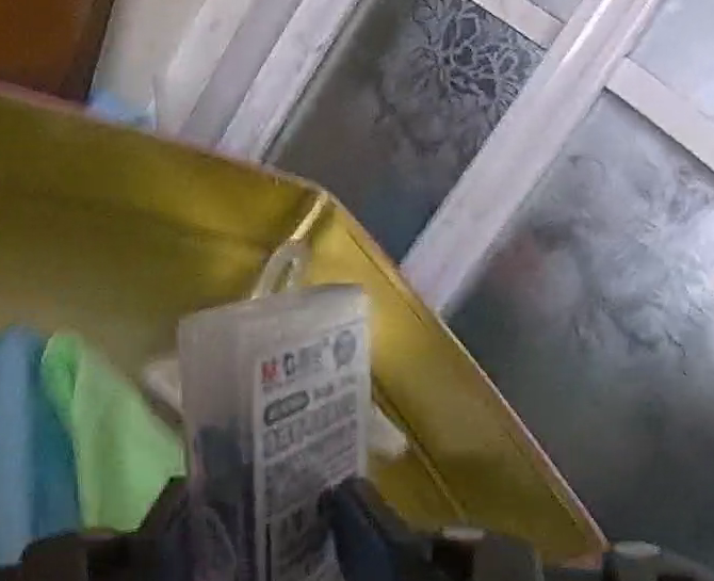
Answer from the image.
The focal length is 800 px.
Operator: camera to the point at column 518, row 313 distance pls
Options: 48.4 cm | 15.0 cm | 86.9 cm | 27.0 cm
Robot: 48.4 cm
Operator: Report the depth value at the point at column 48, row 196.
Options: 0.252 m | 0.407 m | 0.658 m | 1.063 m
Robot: 0.407 m
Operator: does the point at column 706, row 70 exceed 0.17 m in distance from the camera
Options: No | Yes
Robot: Yes
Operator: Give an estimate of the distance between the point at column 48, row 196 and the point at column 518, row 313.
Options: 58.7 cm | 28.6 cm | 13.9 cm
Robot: 28.6 cm
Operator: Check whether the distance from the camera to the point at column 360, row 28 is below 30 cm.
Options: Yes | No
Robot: No
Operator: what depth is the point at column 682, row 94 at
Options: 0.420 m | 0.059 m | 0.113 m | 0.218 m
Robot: 0.420 m
